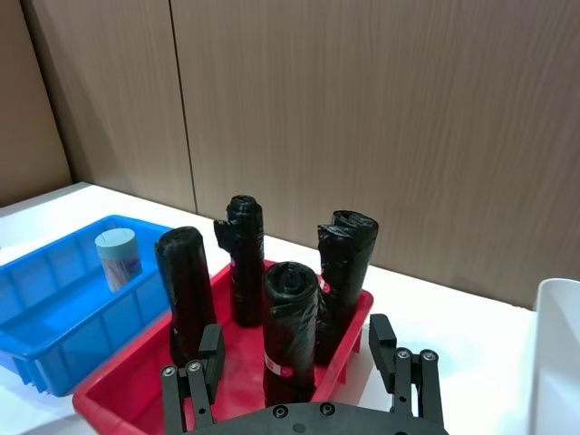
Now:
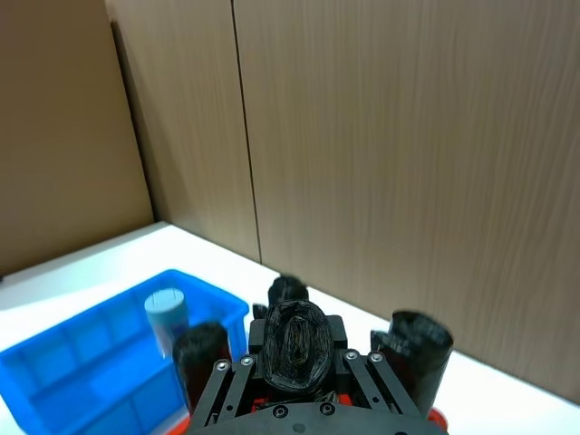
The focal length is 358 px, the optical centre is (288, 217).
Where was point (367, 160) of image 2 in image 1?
[299, 107]
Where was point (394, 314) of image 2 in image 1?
[335, 212]
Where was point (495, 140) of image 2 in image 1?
[401, 87]
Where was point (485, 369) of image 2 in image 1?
[394, 276]
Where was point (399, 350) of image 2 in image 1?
[341, 233]
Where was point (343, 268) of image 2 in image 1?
[278, 208]
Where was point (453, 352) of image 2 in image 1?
[370, 268]
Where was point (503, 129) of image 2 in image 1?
[407, 77]
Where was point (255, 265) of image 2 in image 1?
[191, 215]
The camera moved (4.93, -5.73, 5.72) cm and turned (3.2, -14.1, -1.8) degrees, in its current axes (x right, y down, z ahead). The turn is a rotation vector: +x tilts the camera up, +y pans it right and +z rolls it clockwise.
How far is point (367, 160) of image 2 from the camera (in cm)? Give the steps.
In image 1: (299, 107)
Lens distortion: small
Without the rotation = (299, 107) rotated by (-3.2, 14.1, 1.8) degrees = (392, 127)
Shift in y = 127 - 160 = -33 px
Pixels from centre = 127 - 217 = -90 px
Depth = (focal length * move down - pixels from centre * move ahead) / shift = (358 * (-5.73) - (-90) * 5.72) / (-33) = (-2051.34 - (-514.8)) / (-33) = -1536.54 / (-33) = 46.6 cm
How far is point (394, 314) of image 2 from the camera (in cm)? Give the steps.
In image 1: (335, 212)
Lens distortion: small
Without the rotation = (335, 212) rotated by (-3.2, 14.1, 1.8) degrees = (430, 235)
Shift in y = 235 - 314 = -79 px
Pixels from centre = 235 - 217 = 18 px
Depth = (focal length * move down - pixels from centre * move ahead) / shift = (358 * (-5.73) - 18 * 5.72) / (-79) = (-2051.34 - 102.96) / (-79) = -2154.3 / (-79) = 27.3 cm
